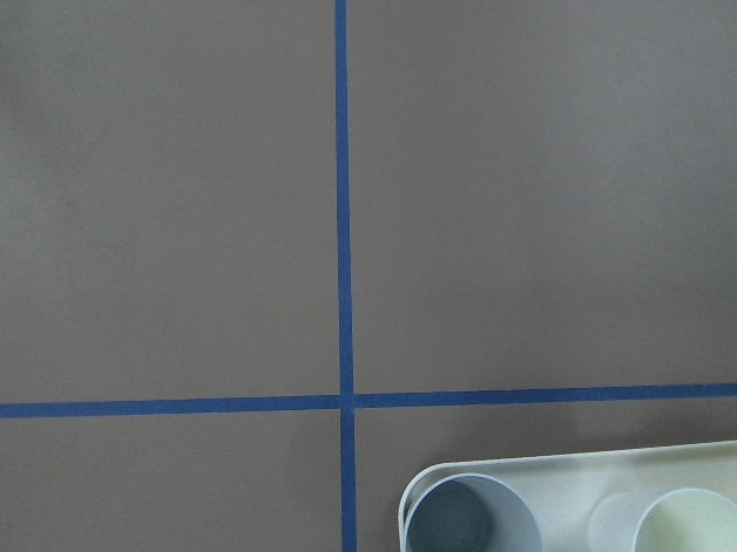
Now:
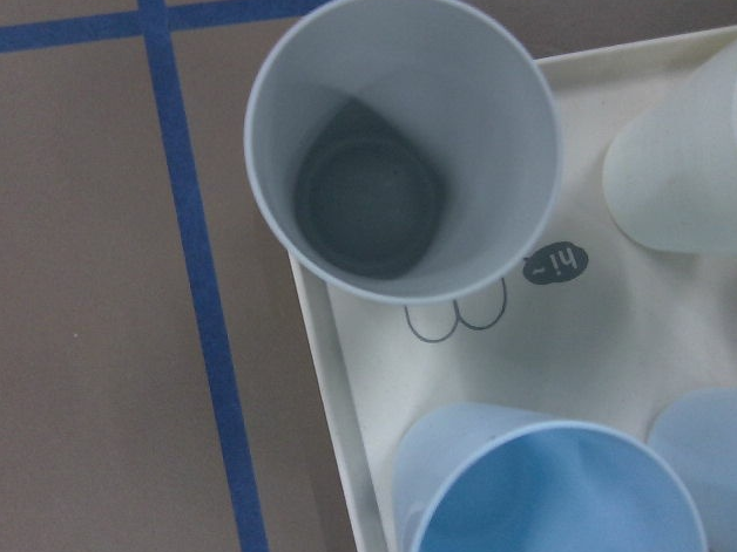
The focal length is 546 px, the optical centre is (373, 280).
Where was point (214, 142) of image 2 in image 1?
[367, 475]
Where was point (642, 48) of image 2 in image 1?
[618, 453]
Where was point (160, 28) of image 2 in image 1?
[349, 406]
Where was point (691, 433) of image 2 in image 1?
out of view
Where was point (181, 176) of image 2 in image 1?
[347, 492]
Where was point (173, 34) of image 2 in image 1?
[355, 410]
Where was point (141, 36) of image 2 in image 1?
[339, 409]
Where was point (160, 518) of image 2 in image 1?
out of view
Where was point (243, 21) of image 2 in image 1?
[392, 407]
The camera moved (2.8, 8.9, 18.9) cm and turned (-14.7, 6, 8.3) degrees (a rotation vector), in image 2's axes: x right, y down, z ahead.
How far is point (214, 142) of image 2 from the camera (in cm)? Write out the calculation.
Match in image 1: (367, 475)
Lens distortion: small
With the camera's turn undone = (367, 475) rotated by (14.7, -6, -8.3) degrees = (328, 331)
Disparity in y = 331 − 142 = 189 px
Pixels from centre = 331 − 280 = 51 px
Depth = (focal length × move down − pixels from centre × move ahead) ÷ disparity = (546 × 8.9 − 51 × 18.9) ÷ 189 = (4859.4 − 963.9) ÷ 189 = 3895.5 ÷ 189 = 20.6 cm
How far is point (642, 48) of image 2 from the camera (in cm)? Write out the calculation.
Match in image 1: (618, 453)
Lens distortion: small
With the camera's turn undone = (618, 453) rotated by (14.7, -6, -8.3) degrees = (555, 274)
Disparity in y = 274 − 48 = 226 px
Pixels from centre = 274 − 280 = -6 px
Depth = (focal length × move down − pixels from centre × move ahead) ÷ disparity = (546 × 8.9 − (-6) × 18.9) ÷ 226 = (4859.4 − (-113.4)) ÷ 226 = 4972.8 ÷ 226 = 22.0 cm
